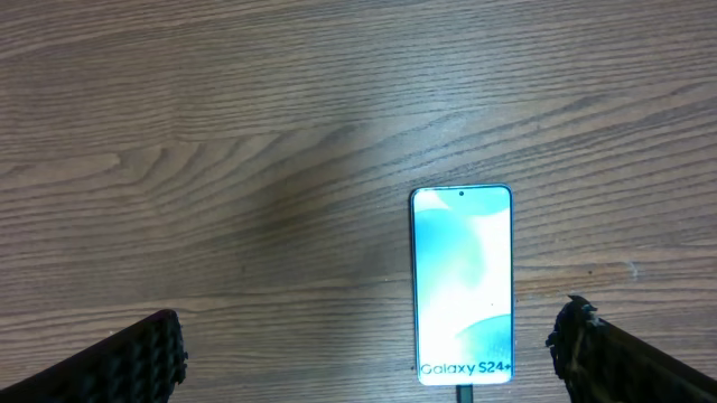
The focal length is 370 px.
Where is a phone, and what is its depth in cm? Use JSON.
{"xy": [462, 214], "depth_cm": 27.2}
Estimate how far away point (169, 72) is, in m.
0.276
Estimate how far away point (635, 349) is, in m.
0.069
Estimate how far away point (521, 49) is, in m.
0.266
